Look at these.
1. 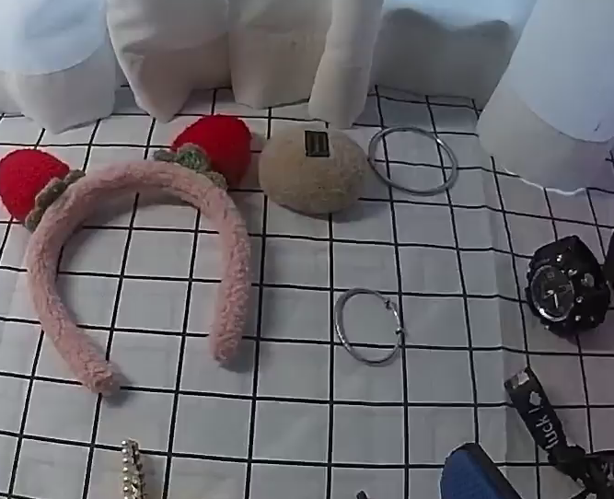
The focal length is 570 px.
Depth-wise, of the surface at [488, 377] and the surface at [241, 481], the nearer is the surface at [241, 481].
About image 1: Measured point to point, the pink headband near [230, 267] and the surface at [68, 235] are 12.6 cm apart.
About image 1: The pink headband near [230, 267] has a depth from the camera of 35.1 cm.
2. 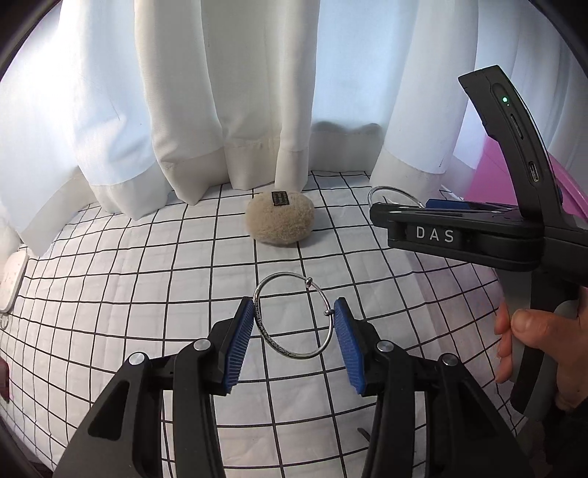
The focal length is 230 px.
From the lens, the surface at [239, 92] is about 21.0 cm away.
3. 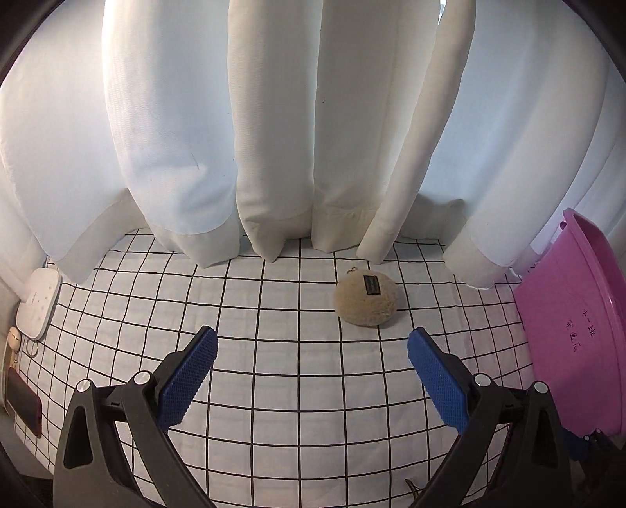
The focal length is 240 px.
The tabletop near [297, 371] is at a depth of 23.9 cm.
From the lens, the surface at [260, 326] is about 26.5 cm away.
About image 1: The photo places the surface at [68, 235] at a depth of 37.7 cm.
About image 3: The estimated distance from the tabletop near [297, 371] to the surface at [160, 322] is 17.8 cm.
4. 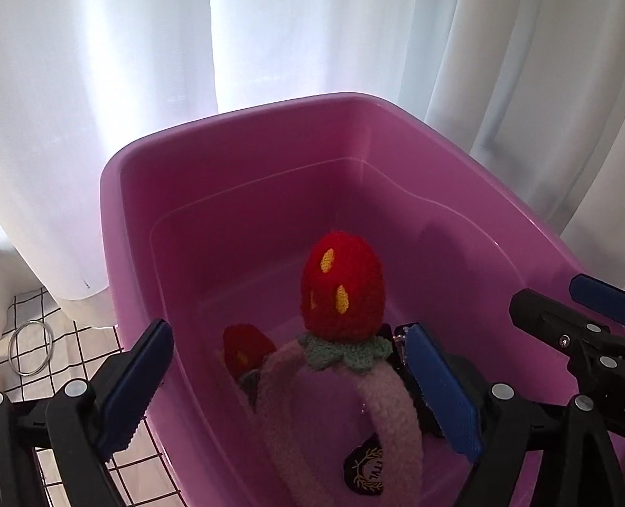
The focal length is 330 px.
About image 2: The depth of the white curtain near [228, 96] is 21.1 cm.
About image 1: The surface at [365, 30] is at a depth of 37.7 cm.
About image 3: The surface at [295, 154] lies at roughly 21.3 cm from the camera.
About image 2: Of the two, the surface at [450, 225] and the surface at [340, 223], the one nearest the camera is the surface at [450, 225].
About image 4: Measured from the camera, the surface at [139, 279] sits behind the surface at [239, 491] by 3.3 cm.
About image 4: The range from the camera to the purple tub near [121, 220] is 15.2 cm.
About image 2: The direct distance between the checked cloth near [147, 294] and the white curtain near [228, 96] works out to 23.9 cm.
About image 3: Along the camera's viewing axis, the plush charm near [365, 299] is 25.4 cm out.
